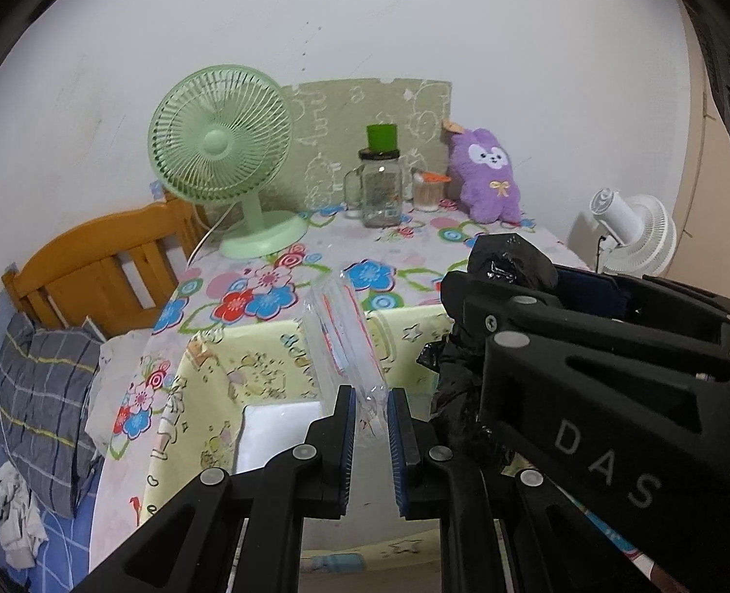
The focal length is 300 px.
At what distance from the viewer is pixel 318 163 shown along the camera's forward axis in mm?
580

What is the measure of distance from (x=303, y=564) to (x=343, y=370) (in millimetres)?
97

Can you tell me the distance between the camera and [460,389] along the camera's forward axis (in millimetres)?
132

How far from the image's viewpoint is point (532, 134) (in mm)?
572

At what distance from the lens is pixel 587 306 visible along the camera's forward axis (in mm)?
98

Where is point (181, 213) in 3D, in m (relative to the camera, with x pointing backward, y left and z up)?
(-0.541, 0.392, 0.184)

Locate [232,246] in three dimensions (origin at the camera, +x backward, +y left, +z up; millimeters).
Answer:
(-490, 233, 90)

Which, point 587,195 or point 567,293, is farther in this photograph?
point 587,195

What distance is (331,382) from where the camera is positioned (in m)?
0.148

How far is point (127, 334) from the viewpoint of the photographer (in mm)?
463

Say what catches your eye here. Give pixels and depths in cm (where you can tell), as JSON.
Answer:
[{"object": "clear plastic bag", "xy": [343, 340]}, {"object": "yellow patterned fabric bin", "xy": [248, 367], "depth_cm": 20.8}]

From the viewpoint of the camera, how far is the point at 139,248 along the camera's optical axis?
0.571 metres

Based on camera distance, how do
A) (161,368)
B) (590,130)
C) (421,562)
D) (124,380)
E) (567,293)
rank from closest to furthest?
(421,562) < (567,293) < (161,368) < (124,380) < (590,130)

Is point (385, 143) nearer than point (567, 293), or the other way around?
point (567, 293)

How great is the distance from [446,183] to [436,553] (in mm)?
673

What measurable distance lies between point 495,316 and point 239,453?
22.3 cm

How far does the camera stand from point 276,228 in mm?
515

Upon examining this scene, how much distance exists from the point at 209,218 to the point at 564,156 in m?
0.906
